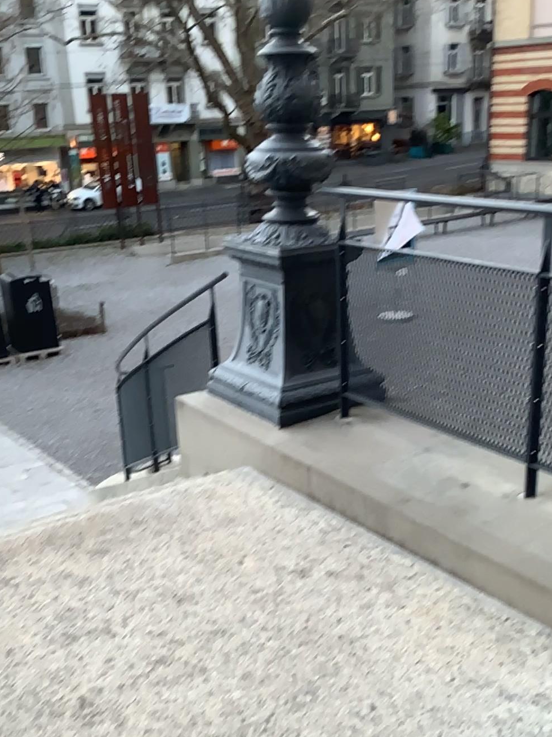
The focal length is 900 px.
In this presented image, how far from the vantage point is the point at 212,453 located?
4.28 m

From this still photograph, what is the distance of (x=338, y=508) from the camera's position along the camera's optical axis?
3443 millimetres

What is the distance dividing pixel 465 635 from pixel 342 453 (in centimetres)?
115

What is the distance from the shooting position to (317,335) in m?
4.12

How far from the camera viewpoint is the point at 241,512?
3.50 m

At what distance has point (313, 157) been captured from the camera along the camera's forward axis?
3.95 meters

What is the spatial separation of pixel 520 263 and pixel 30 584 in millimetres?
1988

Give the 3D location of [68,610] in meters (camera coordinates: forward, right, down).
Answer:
(2.87, -0.67, 0.78)

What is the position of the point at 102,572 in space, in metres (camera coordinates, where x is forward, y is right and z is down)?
(3.11, -0.60, 0.71)

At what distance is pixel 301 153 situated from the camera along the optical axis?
3.95 metres

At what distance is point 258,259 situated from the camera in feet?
13.5

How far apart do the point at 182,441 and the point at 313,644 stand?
204 cm

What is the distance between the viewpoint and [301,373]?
411 centimetres

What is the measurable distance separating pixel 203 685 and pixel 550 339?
1574 millimetres

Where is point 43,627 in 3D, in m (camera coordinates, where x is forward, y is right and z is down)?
(2.78, -0.73, 0.80)

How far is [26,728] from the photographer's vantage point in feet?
7.55

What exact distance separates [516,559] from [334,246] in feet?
5.84
